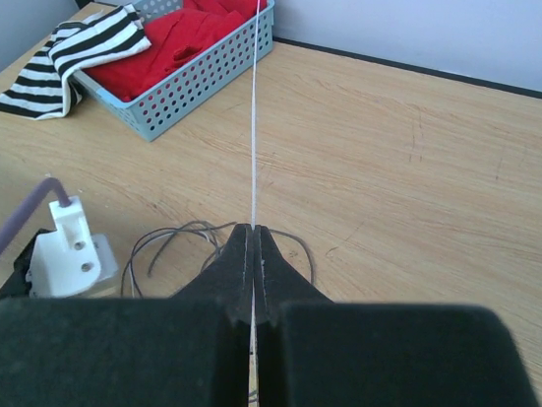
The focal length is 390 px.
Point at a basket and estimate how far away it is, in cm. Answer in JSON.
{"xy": [165, 103], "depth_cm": 54.6}
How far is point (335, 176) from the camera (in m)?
0.493
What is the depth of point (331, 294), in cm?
40.6
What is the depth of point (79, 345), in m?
0.031
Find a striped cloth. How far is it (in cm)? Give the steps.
Location: (42, 94)
Edge pixels: (9, 112), (135, 10)
Size in the image = √((135 - 9)² + (112 - 10)²) = 162 px
Physical size ≈ 27.1 cm
Distance from the camera = focal length × physical size / size in the image = 390 × 27.1 / 162 = 65.2 cm
